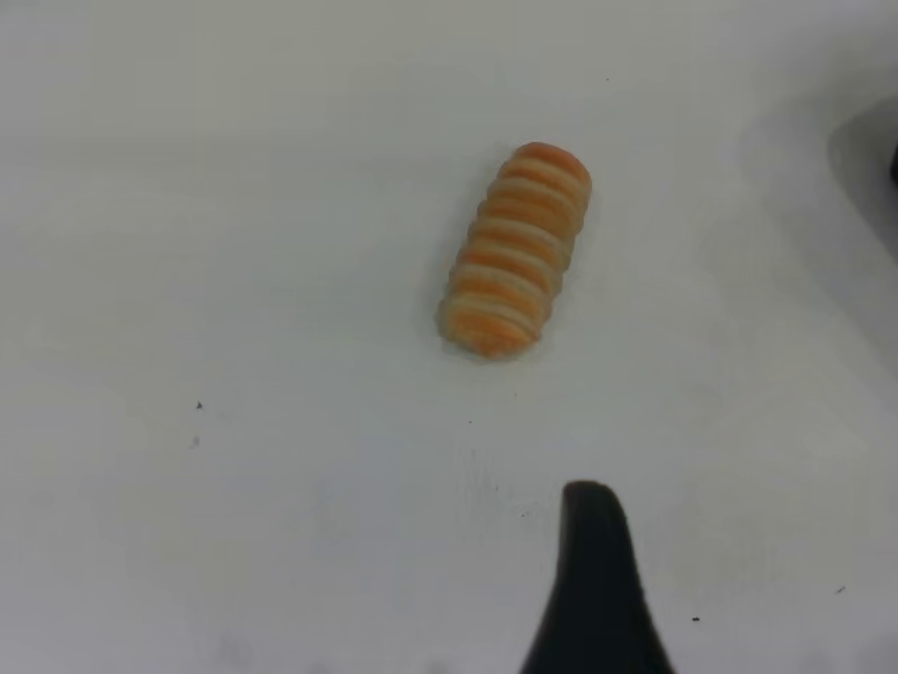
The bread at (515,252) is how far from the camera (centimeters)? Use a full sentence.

Measured from the camera, the bread at (515,252) is 50.6 cm away.

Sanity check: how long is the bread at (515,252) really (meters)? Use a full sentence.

The object referred to as the bread at (515,252) is roughly 0.143 m long.

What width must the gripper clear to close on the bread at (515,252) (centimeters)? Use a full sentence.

A gripper closing on the bread at (515,252) needs an opening of about 6.4 cm.

